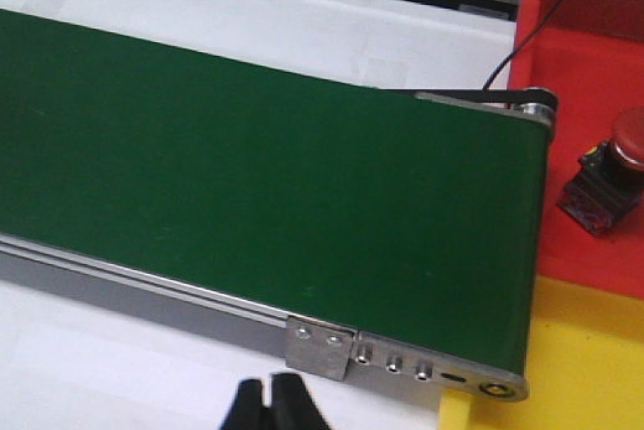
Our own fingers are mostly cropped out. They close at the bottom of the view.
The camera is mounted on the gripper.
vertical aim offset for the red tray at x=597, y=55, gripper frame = 0.054 metres up
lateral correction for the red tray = right
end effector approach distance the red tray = 0.370 metres
